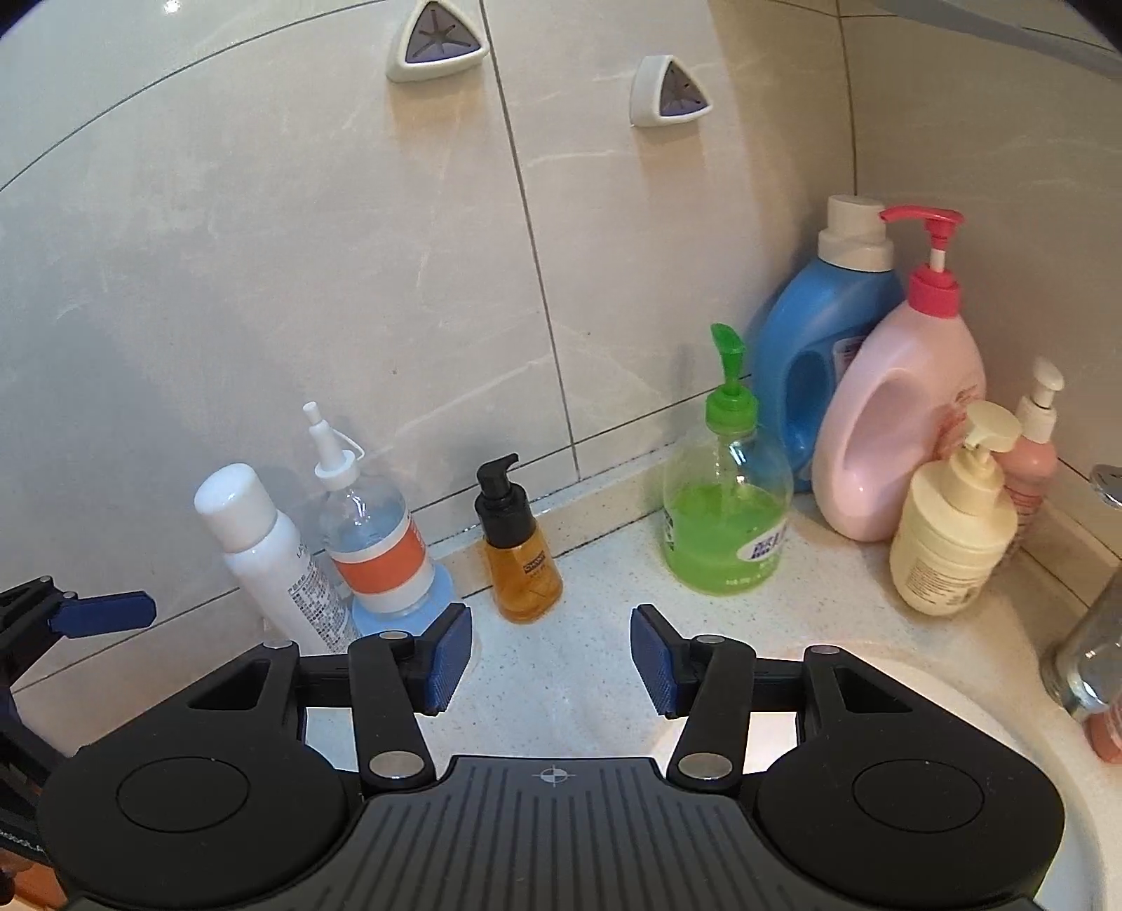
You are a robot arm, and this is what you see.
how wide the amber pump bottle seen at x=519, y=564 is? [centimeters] 3.6 cm
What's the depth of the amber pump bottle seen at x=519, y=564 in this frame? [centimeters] 31.2 cm
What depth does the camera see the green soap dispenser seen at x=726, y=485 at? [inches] 11.5 in
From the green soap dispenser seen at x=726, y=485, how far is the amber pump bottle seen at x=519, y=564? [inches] 5.1 in
